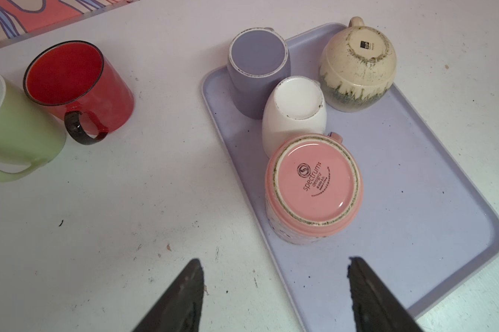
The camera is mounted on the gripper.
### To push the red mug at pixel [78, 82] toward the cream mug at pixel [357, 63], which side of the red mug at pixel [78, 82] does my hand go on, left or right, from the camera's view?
left

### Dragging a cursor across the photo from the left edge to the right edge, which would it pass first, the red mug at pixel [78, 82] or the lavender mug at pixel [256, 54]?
the red mug

